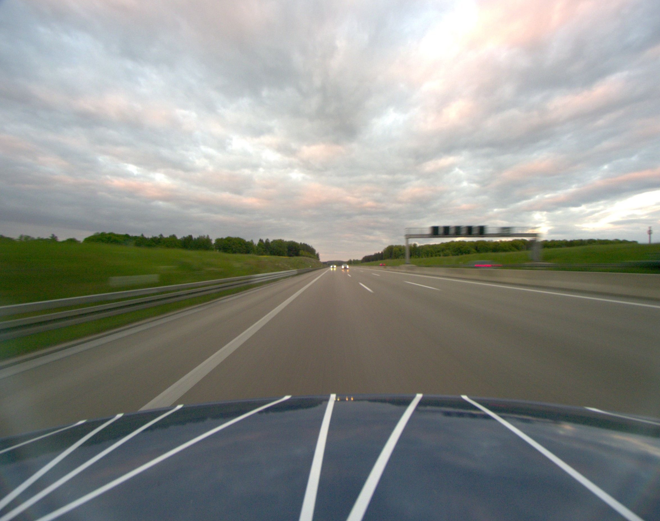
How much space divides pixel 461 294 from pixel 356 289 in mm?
5856

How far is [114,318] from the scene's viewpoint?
6223 millimetres

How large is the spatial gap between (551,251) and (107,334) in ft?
176

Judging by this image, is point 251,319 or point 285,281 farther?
point 285,281

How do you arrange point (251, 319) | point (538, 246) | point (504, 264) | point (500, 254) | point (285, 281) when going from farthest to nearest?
point (500, 254) → point (538, 246) → point (504, 264) → point (285, 281) → point (251, 319)

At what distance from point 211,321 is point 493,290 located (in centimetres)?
1304

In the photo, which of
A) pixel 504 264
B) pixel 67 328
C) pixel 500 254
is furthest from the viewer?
pixel 500 254

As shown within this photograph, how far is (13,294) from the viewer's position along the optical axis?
8118 millimetres

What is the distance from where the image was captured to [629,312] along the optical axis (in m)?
7.09

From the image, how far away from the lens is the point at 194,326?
7211mm

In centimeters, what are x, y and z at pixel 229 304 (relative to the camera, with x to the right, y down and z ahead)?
(-438, 195, 1119)

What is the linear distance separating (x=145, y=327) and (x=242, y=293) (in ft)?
26.3

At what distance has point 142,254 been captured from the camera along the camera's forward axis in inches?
647

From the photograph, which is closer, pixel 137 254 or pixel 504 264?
pixel 137 254

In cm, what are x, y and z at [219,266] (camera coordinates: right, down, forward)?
(-958, 51, 2231)

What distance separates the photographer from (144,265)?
1496 cm

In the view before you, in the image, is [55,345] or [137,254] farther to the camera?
[137,254]

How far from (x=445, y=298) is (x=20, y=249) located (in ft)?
56.2

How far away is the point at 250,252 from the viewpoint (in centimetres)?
4127

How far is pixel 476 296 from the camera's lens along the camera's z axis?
11.2m

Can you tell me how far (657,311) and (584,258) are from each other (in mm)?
36459

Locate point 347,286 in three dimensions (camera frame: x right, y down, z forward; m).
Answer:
(1.21, 1.85, 17.91)

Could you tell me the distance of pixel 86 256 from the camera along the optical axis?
12.2 meters
